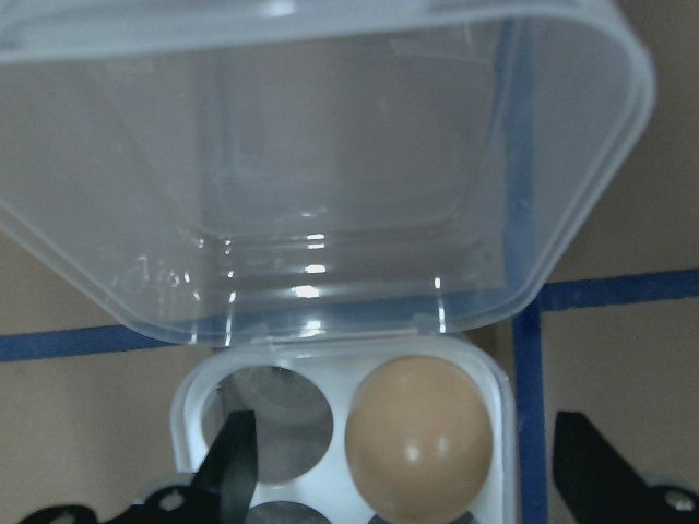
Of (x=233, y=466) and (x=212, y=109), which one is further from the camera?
(x=212, y=109)

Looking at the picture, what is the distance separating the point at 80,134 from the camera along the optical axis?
0.175 metres

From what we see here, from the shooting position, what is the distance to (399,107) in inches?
6.65

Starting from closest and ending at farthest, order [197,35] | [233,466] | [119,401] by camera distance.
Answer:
1. [233,466]
2. [197,35]
3. [119,401]

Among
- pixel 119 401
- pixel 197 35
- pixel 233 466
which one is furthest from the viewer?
pixel 119 401

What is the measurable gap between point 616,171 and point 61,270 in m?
0.200

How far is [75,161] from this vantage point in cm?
17.6

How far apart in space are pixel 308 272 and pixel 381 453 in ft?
0.231

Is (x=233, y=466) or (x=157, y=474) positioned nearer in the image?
(x=233, y=466)

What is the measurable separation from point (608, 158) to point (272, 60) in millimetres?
119

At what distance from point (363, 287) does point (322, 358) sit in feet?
0.119

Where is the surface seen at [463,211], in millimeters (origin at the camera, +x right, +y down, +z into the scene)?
(38, -18, 175)

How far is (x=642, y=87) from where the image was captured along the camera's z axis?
169 mm

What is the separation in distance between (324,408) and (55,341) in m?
0.107

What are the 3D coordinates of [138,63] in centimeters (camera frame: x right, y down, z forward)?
(-7.2, -6.6, 16.9)

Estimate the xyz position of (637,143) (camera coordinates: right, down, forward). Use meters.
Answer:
(0.097, -0.041, 0.172)

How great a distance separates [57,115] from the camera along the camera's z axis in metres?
0.173

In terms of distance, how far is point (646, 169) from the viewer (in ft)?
0.569

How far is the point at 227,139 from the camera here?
0.172 meters

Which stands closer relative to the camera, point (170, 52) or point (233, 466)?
point (233, 466)

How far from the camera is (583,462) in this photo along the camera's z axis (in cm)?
12.1

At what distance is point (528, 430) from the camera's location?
0.191 m

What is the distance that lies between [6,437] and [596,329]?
228 mm
